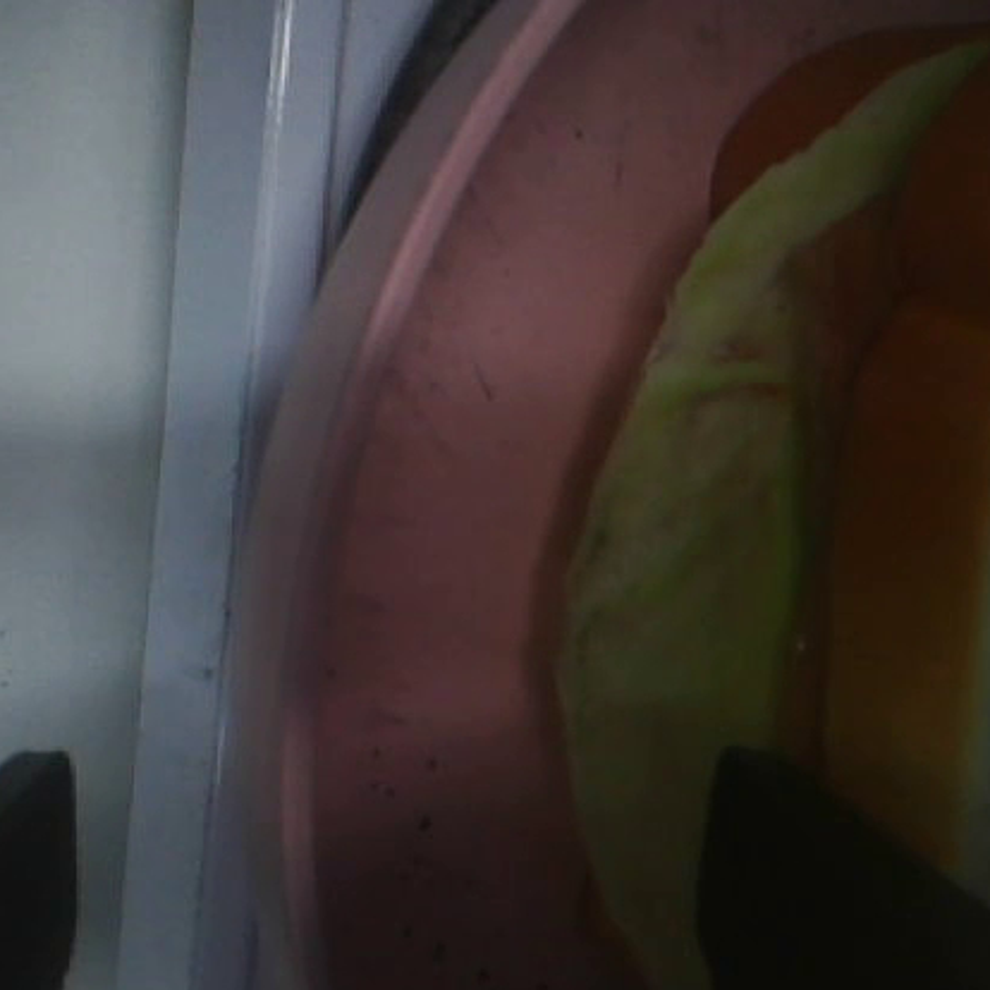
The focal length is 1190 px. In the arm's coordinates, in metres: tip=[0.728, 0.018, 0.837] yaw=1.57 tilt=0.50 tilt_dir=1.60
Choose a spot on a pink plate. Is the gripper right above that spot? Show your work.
Pink plate: at (445, 599)
Where the gripper would land: (230, 670)
Offset right in the picture ≈ 0.022 m
Offset up in the picture ≈ 0.012 m
Picture right, in the arm's axes = (cos(yaw), sin(yaw)) = (cos(1.57), sin(1.57)) = (0.001, 1.000)
Picture up, in the arm's axes = (-sin(yaw), cos(yaw)) = (-1.000, 0.001)
Move = offset right * picture right + offset up * picture up = 0.022 * (0.001, 1.000) + 0.012 * (-1.000, 0.001) = (-0.012, 0.022) m
Target = tip + move = (0.728, 0.018) + (-0.012, 0.022) = (0.716, 0.040) m
Distance to move = sqrt((-0.012)^2 + 0.022^2) = 0.025 m
Lined up (within 0.02 m)? 0.025 >= 0.02, so no
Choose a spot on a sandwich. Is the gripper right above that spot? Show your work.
Sandwich: at (874, 477)
Where the gripper would land: (230, 670)
Offset right in the picture ≈ 0.065 m
Offset up in the picture ≈ 0.029 m
Picture right, in the arm's axes = (cos(yaw), sin(yaw)) = (cos(1.57), sin(1.57)) = (0.001, 1.000)
Picture up, in the arm's axes = (-sin(yaw), cos(yaw)) = (-1.000, 0.001)
Move = offset right * picture right + offset up * picture up = 0.065 * (0.001, 1.000) + 0.029 * (-1.000, 0.001) = (-0.029, 0.065) m
Target = tip + move = (0.728, 0.018) + (-0.029, 0.065) = (0.699, 0.083) m
Distance to move = sqrt((-0.029)^2 + 0.065^2) = 0.071 m
Lined up (within 0.02 m)? 0.071 >= 0.02, so no
